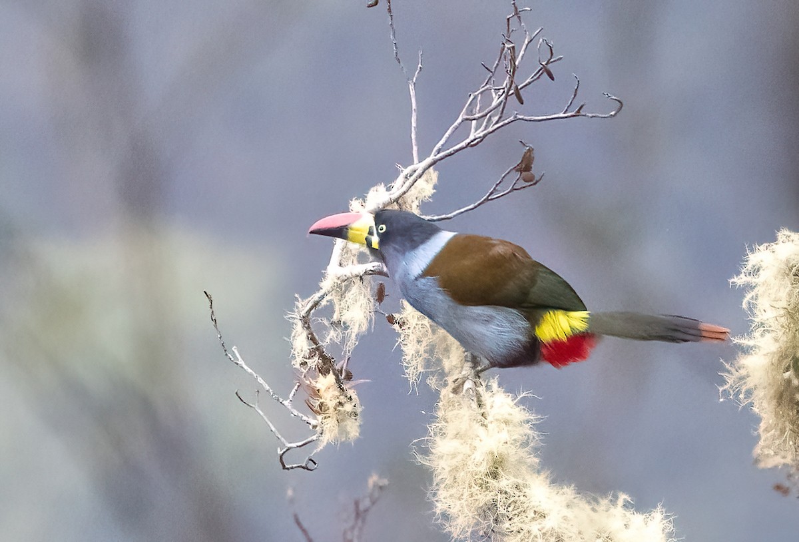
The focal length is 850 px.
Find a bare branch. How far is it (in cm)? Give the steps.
Location: (494, 106)
Opposite edges: (369, 211), (554, 50)
Span in the image = sqrt((554 - 369)^2 + (211 - 50)^2) = 245 px
True span: about 27.3 cm
Distance = focal length * true span / span in the image = 850 * 27.3 / 245 = 94.7 cm
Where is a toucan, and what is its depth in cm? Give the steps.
Location: (497, 293)
Opposite edges: (311, 226), (720, 341)
Span in the image = sqrt((720 - 311)^2 + (341 - 226)^2) = 425 px
True span: about 44.9 cm
Distance = focal length * true span / span in the image = 850 * 44.9 / 425 = 89.8 cm
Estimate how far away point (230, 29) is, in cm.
108.9
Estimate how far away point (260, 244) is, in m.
1.105
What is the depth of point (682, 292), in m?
1.059
